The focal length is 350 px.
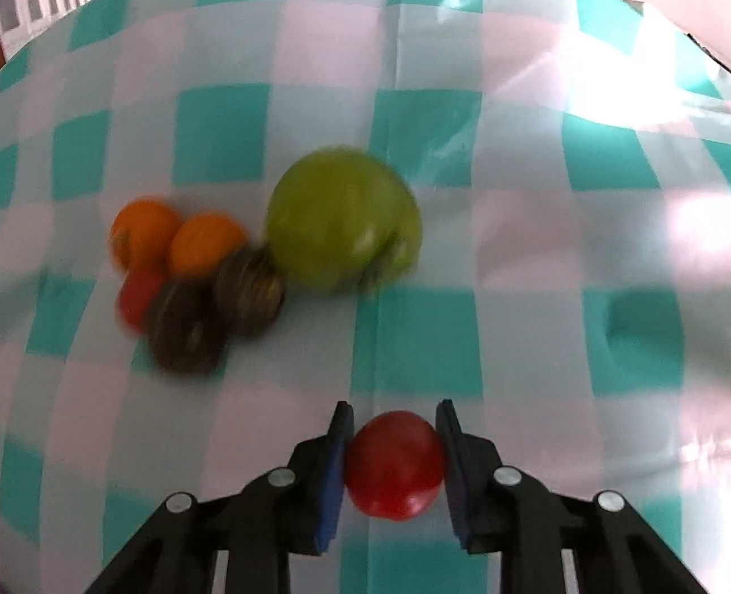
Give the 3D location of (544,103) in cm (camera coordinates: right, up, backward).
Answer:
(9.6, 11.1, -15.4)

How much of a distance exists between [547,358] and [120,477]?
0.206 meters

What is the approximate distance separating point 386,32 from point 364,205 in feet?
0.378

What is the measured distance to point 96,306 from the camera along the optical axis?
162 mm

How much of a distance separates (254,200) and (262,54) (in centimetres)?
8.4

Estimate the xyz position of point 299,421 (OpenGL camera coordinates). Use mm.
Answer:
(-27, -49, -131)

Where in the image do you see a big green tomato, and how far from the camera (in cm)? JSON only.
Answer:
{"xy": [344, 226], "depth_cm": 12.1}

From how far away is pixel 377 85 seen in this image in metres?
0.161

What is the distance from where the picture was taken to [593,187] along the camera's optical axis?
0.152 metres

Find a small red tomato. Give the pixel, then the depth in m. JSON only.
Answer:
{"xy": [394, 466], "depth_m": 0.088}

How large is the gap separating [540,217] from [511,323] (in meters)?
0.059

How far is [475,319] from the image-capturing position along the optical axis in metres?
0.154

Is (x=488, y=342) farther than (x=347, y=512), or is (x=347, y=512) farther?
(x=488, y=342)

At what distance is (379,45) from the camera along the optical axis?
152 millimetres

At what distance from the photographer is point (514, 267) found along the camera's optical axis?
161mm

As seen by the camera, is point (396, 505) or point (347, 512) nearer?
point (396, 505)

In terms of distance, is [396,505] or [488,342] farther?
[488,342]

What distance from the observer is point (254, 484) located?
7.0 cm

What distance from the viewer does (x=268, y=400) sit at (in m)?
0.135
